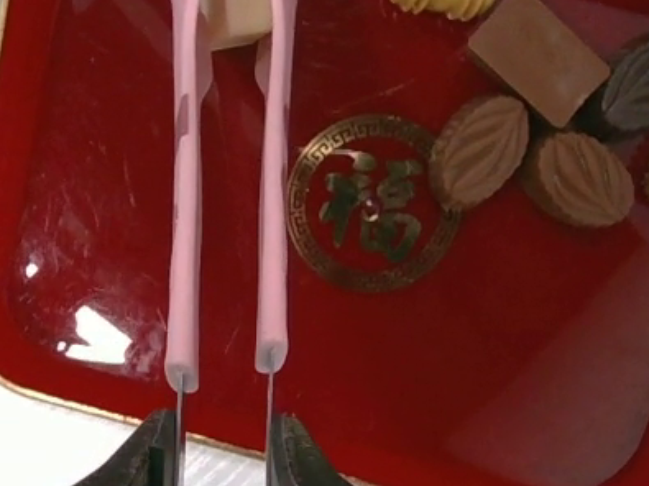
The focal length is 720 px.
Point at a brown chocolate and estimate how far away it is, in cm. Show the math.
Position in the image: (579, 184)
Edges: (533, 151), (627, 214)
Apparent size = sqrt((627 - 533)^2 + (214 - 151)^2) = 113 px
True size: about 3.4 cm
Distance from the camera = focal length * true size / apparent size = 720 * 3.4 / 113 = 21.7 cm
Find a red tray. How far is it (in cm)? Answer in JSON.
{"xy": [511, 389], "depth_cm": 23.6}
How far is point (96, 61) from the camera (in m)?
0.223
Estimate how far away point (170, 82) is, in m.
0.222
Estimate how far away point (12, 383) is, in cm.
22.8
